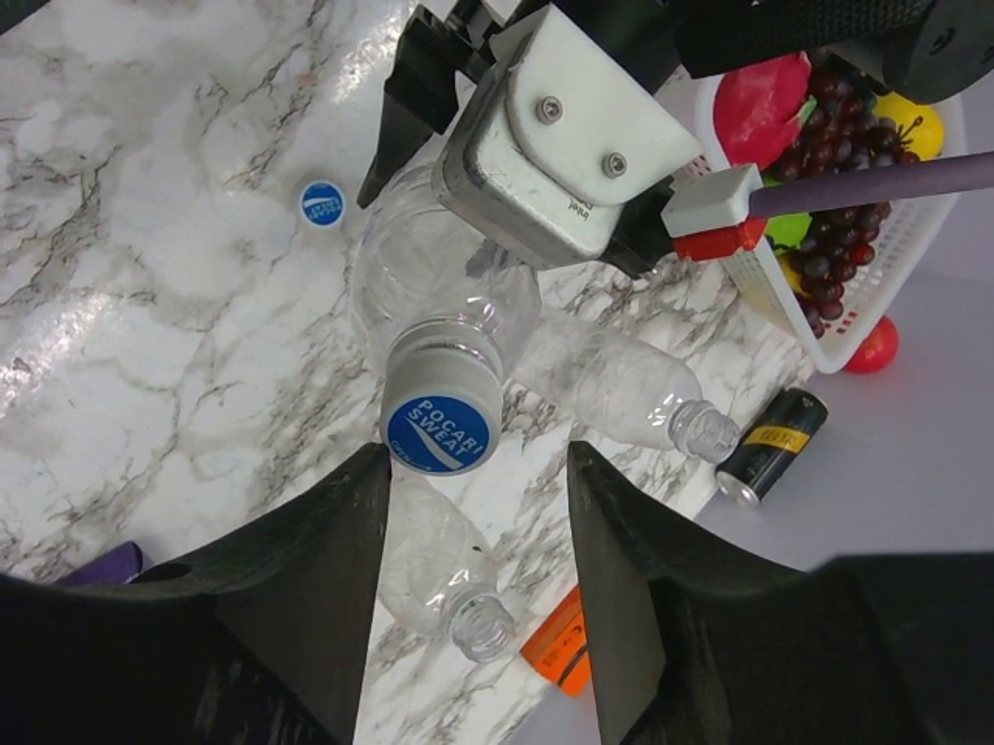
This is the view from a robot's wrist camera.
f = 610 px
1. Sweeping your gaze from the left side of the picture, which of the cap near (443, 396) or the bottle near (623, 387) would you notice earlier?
the cap
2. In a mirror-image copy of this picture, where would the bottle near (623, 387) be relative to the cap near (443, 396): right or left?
left
